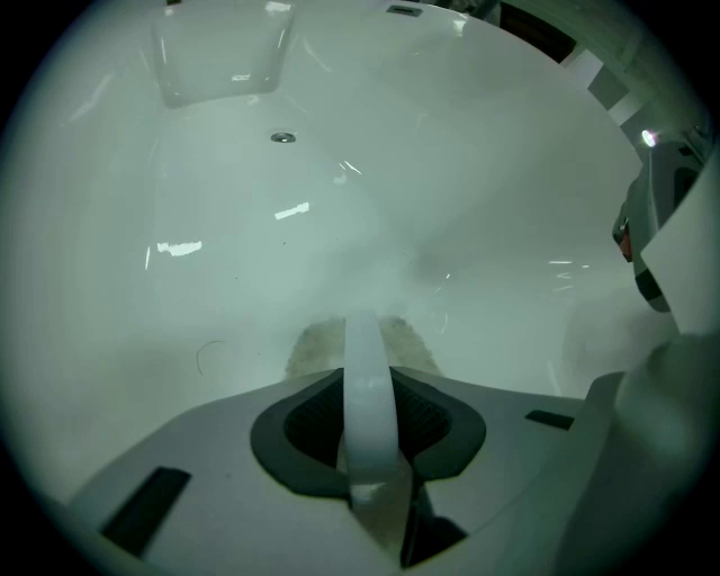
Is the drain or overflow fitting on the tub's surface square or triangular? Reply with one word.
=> Round
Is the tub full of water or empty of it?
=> Empty of water
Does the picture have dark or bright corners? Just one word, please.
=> Dark
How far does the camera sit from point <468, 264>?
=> Somewhere near 246 mm.
